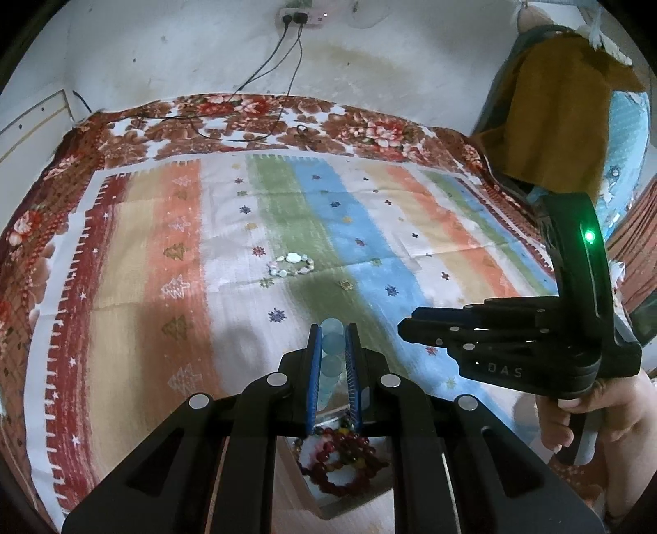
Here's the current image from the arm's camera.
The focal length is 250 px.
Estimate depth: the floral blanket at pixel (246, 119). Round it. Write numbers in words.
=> seventy-two centimetres
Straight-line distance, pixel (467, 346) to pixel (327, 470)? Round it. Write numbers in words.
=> twenty centimetres
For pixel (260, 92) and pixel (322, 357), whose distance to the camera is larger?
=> pixel (260, 92)
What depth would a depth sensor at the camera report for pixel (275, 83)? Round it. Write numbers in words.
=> seventy-nine centimetres
